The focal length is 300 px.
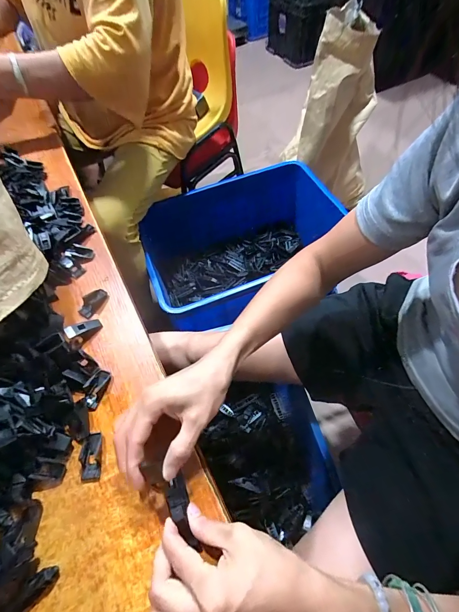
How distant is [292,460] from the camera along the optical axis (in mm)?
747

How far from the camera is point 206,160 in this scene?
1.005 m

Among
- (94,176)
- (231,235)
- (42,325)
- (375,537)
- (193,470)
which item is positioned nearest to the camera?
(193,470)

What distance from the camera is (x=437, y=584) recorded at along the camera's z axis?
37.3cm

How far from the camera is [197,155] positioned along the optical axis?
3.145 feet

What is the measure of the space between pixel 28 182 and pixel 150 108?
1.164 feet

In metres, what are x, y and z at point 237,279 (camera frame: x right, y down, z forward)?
(0.027, -0.085, 0.982)

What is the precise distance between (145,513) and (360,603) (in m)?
0.185

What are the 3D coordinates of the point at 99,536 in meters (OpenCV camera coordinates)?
(-0.117, 0.208, 0.272)

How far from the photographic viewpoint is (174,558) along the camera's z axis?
0.231 meters

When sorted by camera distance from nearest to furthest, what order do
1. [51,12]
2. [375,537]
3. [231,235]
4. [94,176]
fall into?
[375,537] < [51,12] < [231,235] < [94,176]

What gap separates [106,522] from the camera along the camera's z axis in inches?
10.90

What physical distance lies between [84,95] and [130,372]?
568mm

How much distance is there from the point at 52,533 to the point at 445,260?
0.422 m

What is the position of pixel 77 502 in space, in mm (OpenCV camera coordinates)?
(-145, 187, 286)

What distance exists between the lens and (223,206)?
1038 mm

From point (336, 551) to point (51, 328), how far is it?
0.452m

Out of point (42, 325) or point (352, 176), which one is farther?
point (352, 176)

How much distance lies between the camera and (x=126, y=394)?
33.5 centimetres

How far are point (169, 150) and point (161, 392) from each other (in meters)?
0.712

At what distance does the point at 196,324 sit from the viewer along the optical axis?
792 millimetres

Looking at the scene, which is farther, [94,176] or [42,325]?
[94,176]

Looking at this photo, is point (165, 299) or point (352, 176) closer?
point (165, 299)
